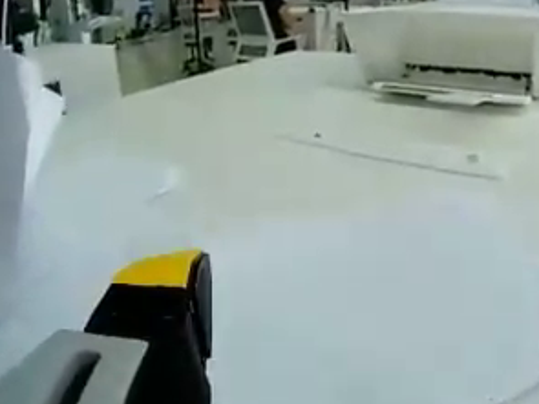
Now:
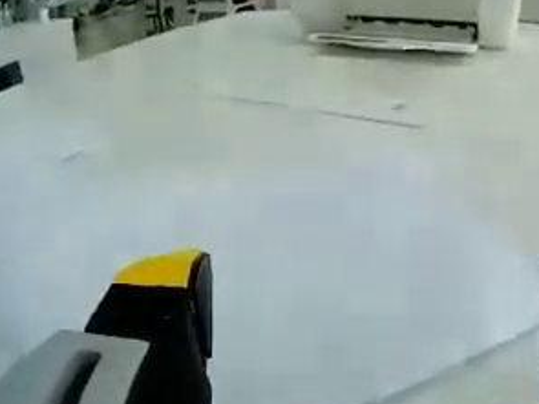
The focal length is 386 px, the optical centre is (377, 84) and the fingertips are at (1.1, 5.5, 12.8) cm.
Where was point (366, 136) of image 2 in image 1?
[420, 183]
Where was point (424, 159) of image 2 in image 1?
[474, 206]
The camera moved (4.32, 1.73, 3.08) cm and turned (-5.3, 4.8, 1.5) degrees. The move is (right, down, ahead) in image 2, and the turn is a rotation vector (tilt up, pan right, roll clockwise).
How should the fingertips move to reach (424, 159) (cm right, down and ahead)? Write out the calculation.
Same point in image 1: (474, 206)
Lens distortion: too large to triangulate
Depth by eye ≈ 29.2 cm
Right of the camera ≈ 3.7 cm
Down from the camera ≈ 5.8 cm
Offset = (right, down, depth) - fingertips = (3.7, 5.8, 29.2) - (1.1, 5.5, 12.8) = (2.6, 0.3, 16.4) cm
Between the fingers? no
